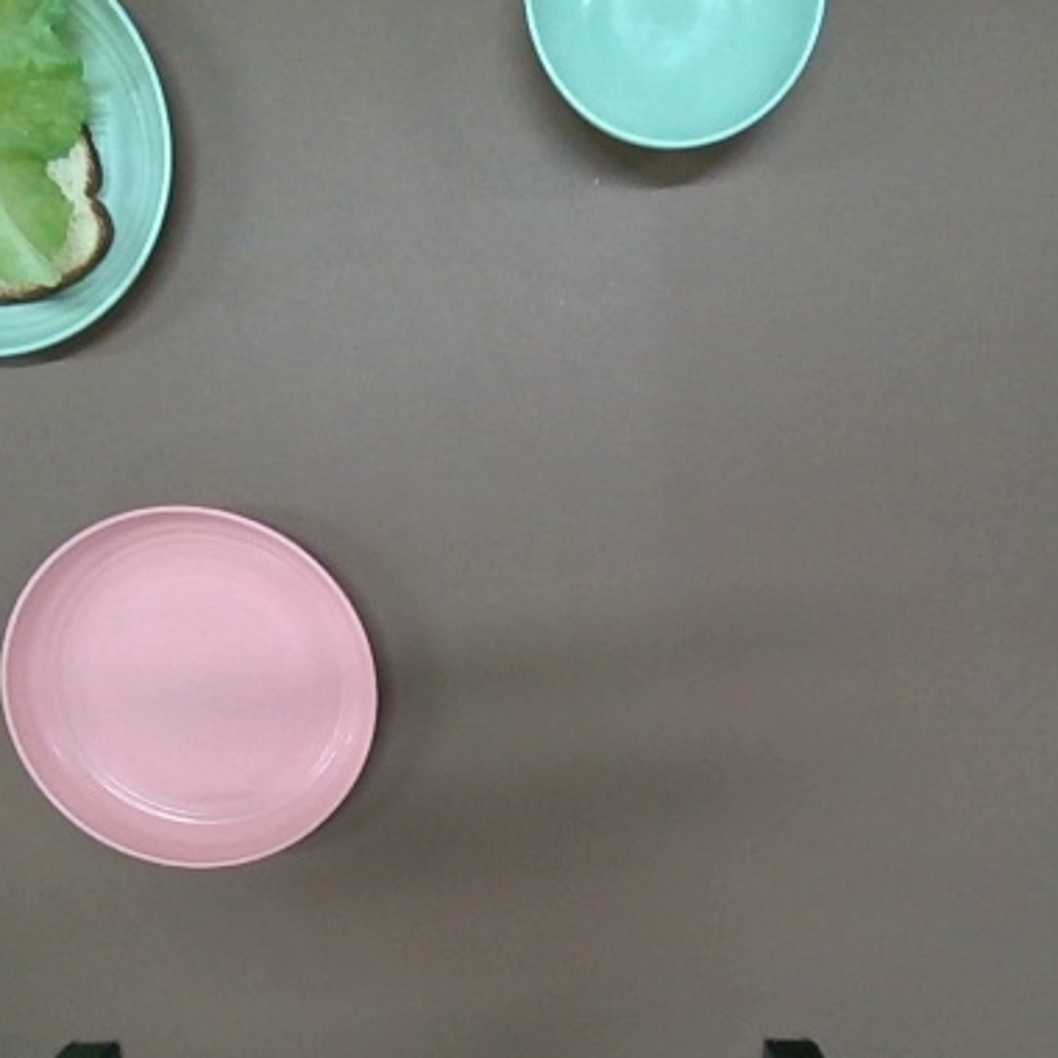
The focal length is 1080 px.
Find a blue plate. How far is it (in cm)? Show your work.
Location: (669, 59)
Edges: (544, 62), (806, 62)
Apparent span = 806 - 544 = 262 px
True span ≈ 11.9 cm
Distance = focal length · true span / apparent span = 1080 · 11.9 / 262 = 49.1 cm
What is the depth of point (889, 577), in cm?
58.7
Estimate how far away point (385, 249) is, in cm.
54.5
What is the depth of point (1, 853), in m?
0.615
